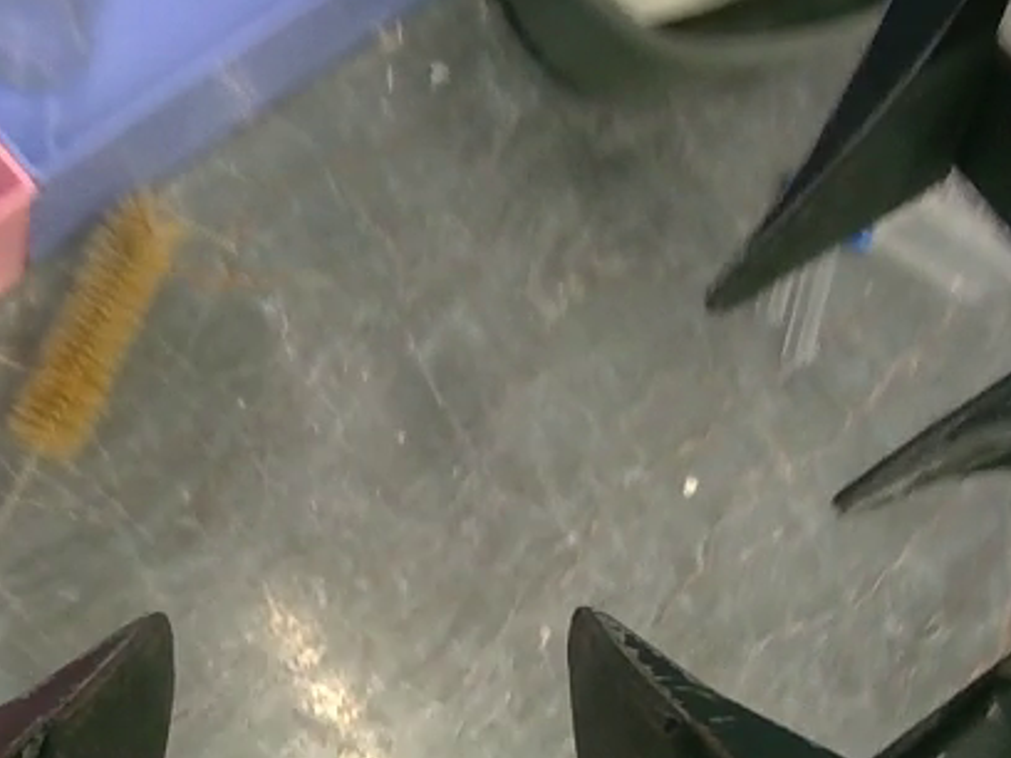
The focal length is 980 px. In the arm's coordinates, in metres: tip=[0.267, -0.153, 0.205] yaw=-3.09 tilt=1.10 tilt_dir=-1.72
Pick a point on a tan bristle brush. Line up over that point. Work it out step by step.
Tan bristle brush: pixel (127, 263)
Spot straight below the gripper: (172, 666)
Offset right in the picture ≈ -0.024 m
Offset up in the picture ≈ 0.129 m
Picture right, in the arm's axes = (cos(yaw), sin(yaw)) = (cos(-3.09), sin(-3.09)) = (-0.999, -0.052)
Picture up, in the arm's axes = (-sin(yaw), cos(yaw)) = (0.052, -0.999)
Move = offset right · picture right + offset up · picture up = -0.024 · (-0.999, -0.052) + 0.129 · (0.052, -0.999) = (0.031, -0.128) m
New position = tip + move = (0.267, -0.153) + (0.031, -0.128) = (0.298, -0.281) m
Distance to move = √(0.031² + (-0.128)²) = 0.132 m
Lined up already (within 0.02 m)? 0.132 ≥ 0.02, so no
